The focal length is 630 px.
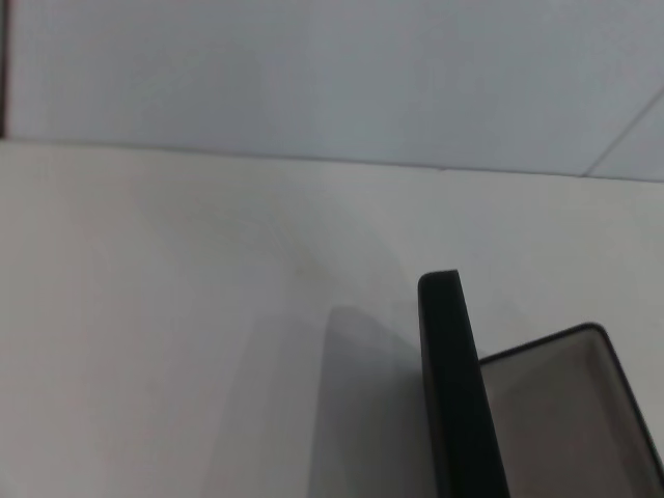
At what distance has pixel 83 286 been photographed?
24.2cm

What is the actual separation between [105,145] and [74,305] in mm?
90

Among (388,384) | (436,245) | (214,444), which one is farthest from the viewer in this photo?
(436,245)

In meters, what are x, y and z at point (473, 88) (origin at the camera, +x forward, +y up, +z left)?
(0.337, 0.087, -0.079)

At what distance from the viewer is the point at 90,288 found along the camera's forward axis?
0.243 metres

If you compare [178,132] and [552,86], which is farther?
[552,86]

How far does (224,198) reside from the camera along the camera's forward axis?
0.301m

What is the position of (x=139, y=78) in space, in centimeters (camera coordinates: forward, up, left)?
(26.8, 7.3, 7.8)

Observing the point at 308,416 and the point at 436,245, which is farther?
the point at 436,245

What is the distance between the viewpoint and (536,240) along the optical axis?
384mm

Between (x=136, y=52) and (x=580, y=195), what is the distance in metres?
0.312

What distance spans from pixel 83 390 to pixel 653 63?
353 mm

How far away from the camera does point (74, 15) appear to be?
23.8 centimetres

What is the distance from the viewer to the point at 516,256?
36.5 cm

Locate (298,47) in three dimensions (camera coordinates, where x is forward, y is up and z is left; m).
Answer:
(0.279, 0.090, 0.012)

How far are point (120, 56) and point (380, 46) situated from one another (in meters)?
0.115

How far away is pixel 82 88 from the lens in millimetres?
265

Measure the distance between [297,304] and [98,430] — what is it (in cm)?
9.9

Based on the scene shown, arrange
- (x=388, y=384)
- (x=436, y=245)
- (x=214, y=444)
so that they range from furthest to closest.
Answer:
1. (x=436, y=245)
2. (x=388, y=384)
3. (x=214, y=444)

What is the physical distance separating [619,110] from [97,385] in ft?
1.136

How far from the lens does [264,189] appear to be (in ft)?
1.037

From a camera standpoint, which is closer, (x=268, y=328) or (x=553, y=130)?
(x=268, y=328)

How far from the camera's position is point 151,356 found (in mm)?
235
